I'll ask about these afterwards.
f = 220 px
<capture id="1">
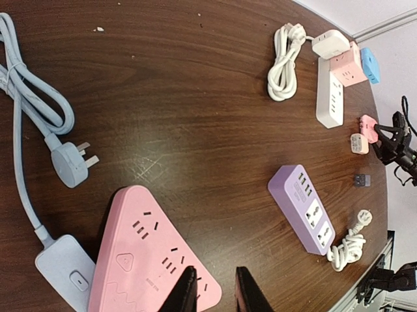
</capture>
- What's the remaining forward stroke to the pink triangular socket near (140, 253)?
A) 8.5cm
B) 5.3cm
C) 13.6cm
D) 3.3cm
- B)
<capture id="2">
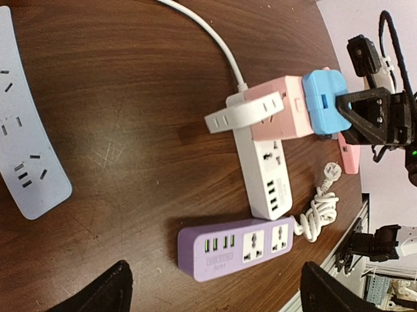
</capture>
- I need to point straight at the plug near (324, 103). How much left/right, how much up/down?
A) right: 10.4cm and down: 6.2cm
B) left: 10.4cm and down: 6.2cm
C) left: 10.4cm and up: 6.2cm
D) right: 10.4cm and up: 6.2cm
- D)
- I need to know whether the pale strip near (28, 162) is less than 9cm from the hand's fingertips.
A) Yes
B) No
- B)
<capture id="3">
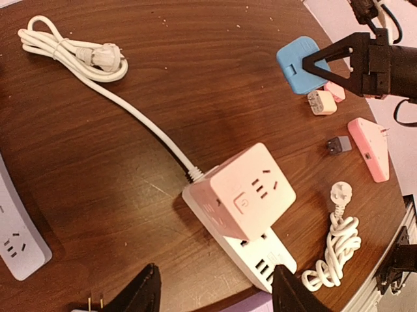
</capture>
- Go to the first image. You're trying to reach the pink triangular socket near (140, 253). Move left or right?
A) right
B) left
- B)
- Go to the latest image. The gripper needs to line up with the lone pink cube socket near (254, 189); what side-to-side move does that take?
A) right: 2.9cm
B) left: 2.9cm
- A)
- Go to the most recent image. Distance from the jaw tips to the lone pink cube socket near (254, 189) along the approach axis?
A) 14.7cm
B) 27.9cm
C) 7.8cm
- C)
